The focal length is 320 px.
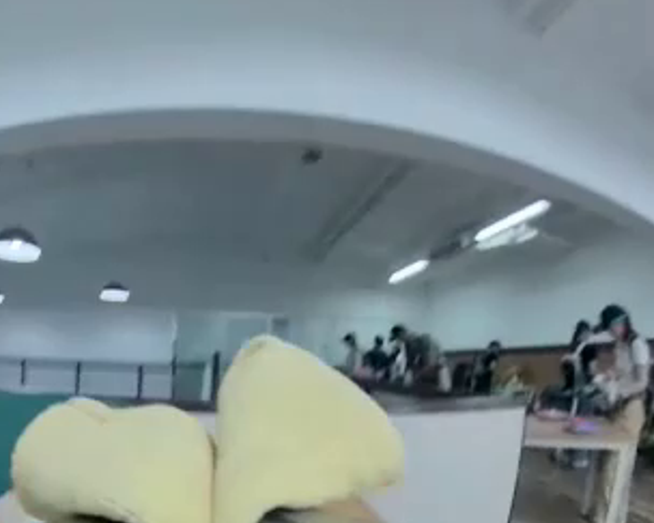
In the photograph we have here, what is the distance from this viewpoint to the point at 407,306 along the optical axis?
297.91 inches

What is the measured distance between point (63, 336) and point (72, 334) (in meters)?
0.197

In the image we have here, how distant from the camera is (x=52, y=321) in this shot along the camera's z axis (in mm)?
4853

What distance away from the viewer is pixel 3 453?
0.637 metres

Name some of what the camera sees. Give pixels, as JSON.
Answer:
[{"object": "cloth", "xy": [226, 425]}]

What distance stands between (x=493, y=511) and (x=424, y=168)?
3.957 metres

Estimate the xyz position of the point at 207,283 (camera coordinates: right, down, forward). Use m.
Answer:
(-2.351, 0.387, 6.200)

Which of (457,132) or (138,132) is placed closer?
(138,132)

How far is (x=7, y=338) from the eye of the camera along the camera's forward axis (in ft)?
14.246

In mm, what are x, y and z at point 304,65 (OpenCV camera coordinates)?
(-61, -942, 1528)

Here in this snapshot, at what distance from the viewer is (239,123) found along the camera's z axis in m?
1.434

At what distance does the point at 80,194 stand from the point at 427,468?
487.6 centimetres

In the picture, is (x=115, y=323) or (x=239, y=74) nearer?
(x=239, y=74)

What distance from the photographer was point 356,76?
160.8 centimetres

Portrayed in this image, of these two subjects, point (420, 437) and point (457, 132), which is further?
point (457, 132)

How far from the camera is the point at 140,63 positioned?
1271 mm

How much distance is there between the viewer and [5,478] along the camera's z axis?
1.983 ft

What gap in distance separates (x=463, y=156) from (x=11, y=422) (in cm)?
244.4
